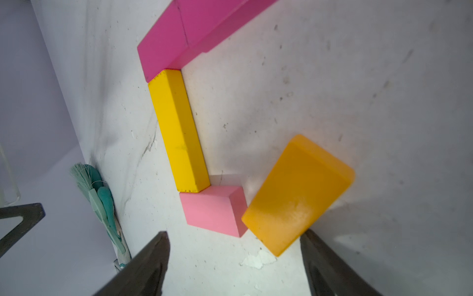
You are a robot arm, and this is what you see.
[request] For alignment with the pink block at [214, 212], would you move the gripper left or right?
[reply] Left
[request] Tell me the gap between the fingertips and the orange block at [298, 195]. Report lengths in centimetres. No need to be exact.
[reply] 4 cm
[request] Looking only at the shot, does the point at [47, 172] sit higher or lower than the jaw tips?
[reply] Higher
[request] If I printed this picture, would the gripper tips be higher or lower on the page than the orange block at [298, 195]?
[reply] Lower
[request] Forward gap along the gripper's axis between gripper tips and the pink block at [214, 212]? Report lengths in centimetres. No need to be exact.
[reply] 3 cm
